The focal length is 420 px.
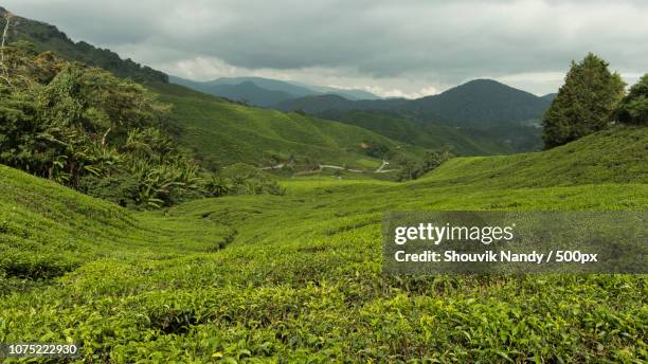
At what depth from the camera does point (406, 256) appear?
11266 mm

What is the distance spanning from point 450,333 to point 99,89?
280 ft

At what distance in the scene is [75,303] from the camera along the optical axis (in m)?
9.68

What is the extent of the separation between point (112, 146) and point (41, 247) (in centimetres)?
5489

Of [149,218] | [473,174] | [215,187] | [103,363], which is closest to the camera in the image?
[103,363]

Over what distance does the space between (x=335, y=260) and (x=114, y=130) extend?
251 feet

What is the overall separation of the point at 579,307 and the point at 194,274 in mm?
10724

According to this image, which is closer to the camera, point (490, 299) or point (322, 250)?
point (490, 299)

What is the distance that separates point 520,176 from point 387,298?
132 ft

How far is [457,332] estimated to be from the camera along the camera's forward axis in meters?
7.07

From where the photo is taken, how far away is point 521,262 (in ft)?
36.0

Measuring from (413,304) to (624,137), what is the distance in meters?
48.1

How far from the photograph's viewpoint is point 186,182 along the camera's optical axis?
6525 cm

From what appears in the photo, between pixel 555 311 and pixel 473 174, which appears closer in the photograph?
pixel 555 311

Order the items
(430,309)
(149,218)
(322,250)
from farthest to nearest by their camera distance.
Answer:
(149,218) > (322,250) > (430,309)

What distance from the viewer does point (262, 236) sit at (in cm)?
3556

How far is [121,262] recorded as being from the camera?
1797 cm

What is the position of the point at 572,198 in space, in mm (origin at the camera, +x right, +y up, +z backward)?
(12830, -848, -21641)

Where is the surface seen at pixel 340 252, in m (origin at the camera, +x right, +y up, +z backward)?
(0.60, -2.57, -15.30)

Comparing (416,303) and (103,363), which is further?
(416,303)

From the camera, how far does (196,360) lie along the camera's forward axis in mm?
6332

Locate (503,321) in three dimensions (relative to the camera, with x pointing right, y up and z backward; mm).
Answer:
(3085, -2393, -7199)

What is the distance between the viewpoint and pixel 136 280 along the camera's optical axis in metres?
13.2
